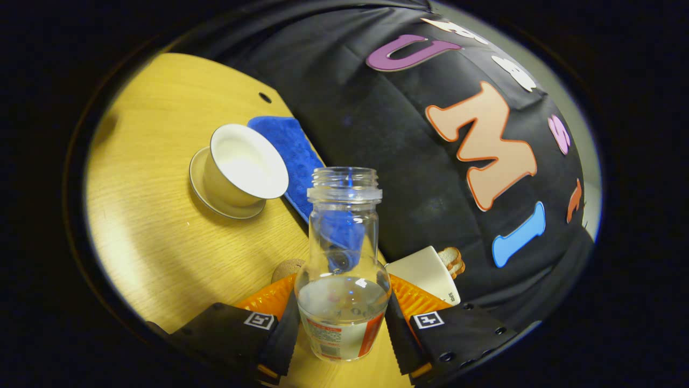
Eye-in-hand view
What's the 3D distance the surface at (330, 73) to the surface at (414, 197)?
Straight line: 494 millimeters.
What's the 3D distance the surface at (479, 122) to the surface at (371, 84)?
Straight line: 334 millimeters.
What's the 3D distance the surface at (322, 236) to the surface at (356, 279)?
Straight line: 31 millimeters.
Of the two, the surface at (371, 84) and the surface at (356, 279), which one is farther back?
The surface at (371, 84) is deeper.
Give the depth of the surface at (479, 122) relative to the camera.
Estimated at 317 millimeters.
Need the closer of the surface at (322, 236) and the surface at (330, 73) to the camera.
The surface at (322, 236) is closer.
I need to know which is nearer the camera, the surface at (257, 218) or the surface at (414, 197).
The surface at (257, 218), by the look of it.
